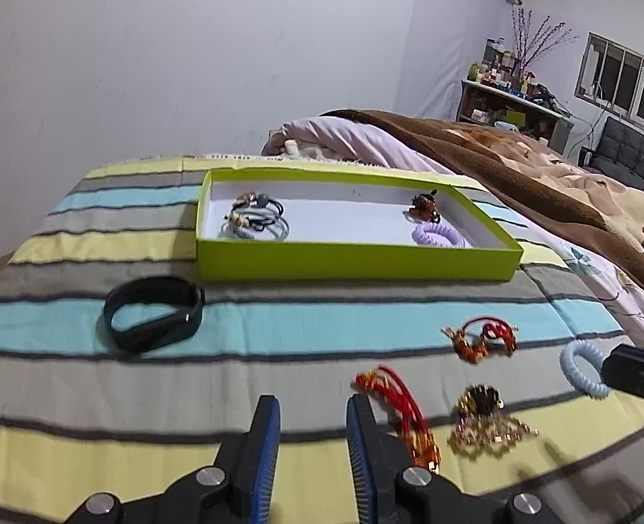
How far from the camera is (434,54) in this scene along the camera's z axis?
1875 mm

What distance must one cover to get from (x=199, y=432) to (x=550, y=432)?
8.09 inches

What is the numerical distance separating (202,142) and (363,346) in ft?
4.220

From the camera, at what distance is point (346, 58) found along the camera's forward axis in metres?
1.517

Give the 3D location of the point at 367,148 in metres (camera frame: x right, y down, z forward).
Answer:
(0.089, -0.226, 0.700)

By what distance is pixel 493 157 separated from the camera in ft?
2.653

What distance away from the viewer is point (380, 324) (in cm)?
24.1

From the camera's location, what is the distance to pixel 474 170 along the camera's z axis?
727mm

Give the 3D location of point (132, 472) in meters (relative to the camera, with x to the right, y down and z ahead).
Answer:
(-0.086, 0.092, 0.130)

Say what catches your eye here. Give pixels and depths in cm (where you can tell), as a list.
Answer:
- gold hair clip (487, 423): 17.8 cm
- black band (152, 312)
- dark clip (424, 205): 38.9 cm
- brown blanket (616, 210): 77.0 cm
- green tray (352, 261): 26.5 cm
- cluttered shelf (514, 102): 213.8 cm

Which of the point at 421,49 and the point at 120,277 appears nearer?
the point at 120,277

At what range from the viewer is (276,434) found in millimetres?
102

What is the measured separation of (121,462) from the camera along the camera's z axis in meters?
0.133

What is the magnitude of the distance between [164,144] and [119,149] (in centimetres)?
16.9

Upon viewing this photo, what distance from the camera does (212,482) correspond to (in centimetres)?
6.8

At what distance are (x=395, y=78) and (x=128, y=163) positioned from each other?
1715mm

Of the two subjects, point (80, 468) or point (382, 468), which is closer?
point (382, 468)

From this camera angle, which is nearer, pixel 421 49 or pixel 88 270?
pixel 88 270
